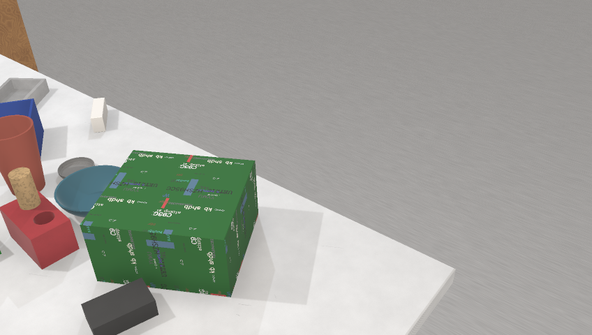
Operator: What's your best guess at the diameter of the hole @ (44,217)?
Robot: 3 cm
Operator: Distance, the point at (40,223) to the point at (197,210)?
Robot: 24 cm
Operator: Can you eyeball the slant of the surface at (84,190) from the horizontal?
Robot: 40°
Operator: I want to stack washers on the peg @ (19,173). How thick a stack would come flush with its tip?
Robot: 5 cm
